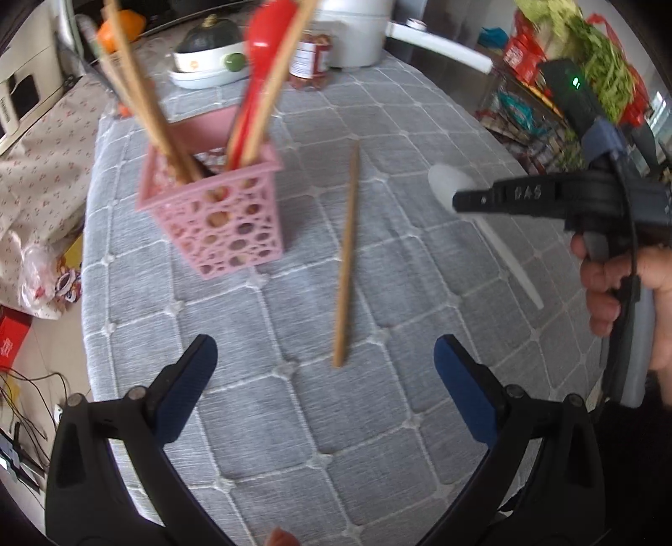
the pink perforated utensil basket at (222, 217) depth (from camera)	13.9 centimetres
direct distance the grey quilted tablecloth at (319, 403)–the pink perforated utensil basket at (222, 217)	13.4 centimetres
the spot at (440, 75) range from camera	75.5 centimetres
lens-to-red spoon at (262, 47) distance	9.6 centimetres
